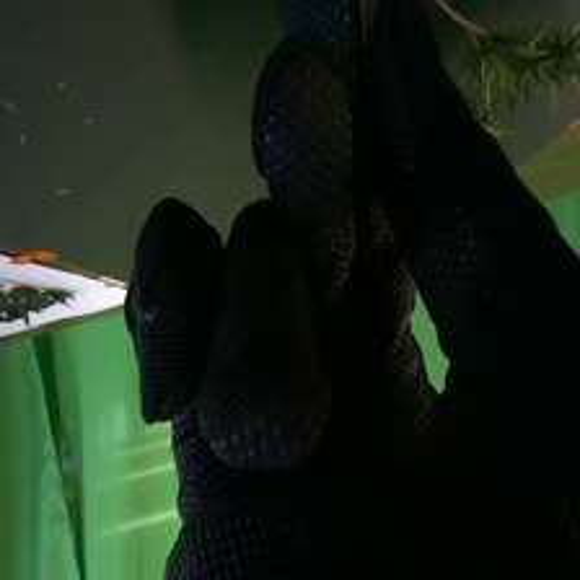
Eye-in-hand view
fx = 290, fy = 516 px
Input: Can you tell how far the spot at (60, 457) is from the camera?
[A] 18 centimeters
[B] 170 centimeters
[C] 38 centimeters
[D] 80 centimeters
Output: D
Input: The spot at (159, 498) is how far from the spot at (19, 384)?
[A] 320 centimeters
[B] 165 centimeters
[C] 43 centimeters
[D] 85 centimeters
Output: C
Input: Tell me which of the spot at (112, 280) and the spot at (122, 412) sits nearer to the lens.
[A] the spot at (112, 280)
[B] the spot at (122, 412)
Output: A
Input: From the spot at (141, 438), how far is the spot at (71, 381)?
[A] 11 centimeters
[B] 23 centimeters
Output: B
